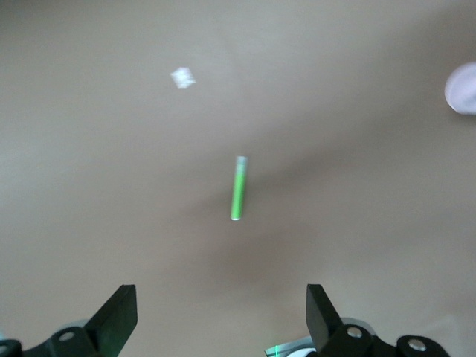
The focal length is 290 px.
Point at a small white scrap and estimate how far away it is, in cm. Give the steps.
Position in the image: (182, 77)
Edges: (178, 68), (188, 86)
Span in pixels = √((188 - 178)² + (86 - 68)²) = 21 px
Actual span ≈ 3.4 cm
Distance from the camera = focal length × actual span / span in pixels = 290 × 3.4 / 21 = 47.0 cm
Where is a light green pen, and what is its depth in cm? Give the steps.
Position in the image: (242, 160)
Edges: (235, 220), (242, 156)
Span in pixels = √((242 - 235)² + (220 - 156)²) = 64 px
Actual span ≈ 12.9 cm
Distance from the camera = focal length × actual span / span in pixels = 290 × 12.9 / 64 = 58.5 cm
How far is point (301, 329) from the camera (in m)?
0.670
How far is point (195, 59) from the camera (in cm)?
48.5
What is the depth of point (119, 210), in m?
0.583
